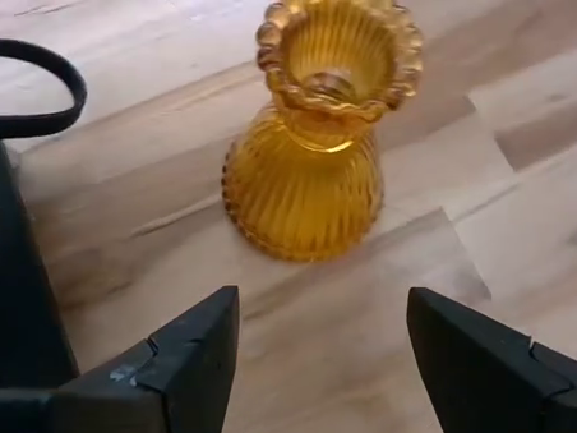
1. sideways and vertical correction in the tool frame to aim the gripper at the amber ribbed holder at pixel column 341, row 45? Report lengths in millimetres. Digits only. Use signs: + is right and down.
(4, -65)
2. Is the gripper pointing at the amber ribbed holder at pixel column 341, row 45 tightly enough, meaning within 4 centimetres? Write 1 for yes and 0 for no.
0
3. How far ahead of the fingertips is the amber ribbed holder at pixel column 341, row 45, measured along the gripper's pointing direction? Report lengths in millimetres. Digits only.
18
